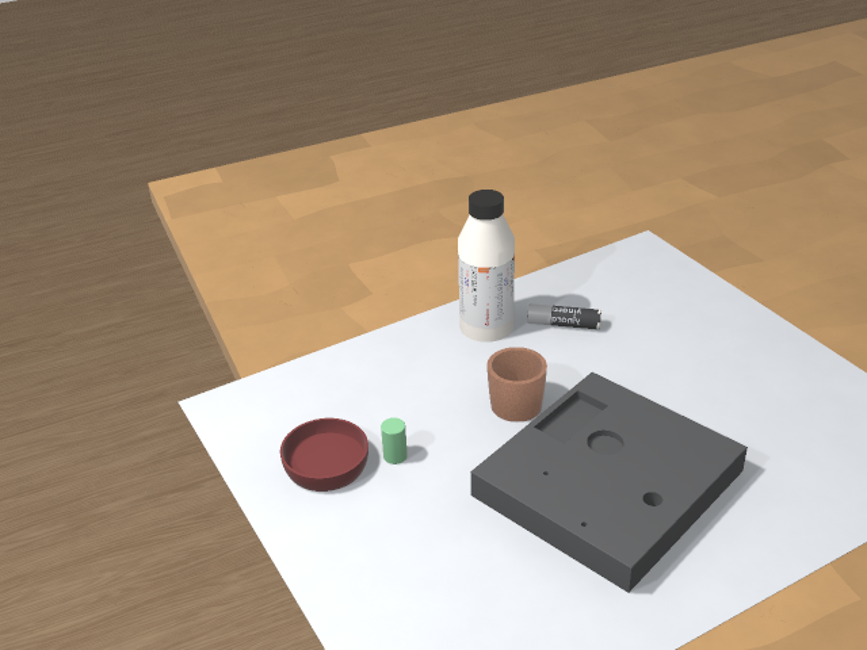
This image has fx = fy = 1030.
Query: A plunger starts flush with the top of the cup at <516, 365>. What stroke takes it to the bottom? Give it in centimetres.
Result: 4.0
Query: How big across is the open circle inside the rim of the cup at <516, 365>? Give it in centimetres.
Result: 4.1
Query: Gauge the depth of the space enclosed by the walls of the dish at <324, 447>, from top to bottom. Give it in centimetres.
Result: 1.3
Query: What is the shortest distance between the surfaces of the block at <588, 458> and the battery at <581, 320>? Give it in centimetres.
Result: 8.7
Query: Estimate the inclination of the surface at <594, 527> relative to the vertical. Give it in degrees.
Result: 89
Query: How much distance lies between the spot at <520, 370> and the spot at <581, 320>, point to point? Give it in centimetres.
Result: 10.2
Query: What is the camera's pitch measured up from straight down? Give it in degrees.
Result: 54
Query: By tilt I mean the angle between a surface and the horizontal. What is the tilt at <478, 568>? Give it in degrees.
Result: 0
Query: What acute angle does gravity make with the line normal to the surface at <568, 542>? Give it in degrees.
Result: 90
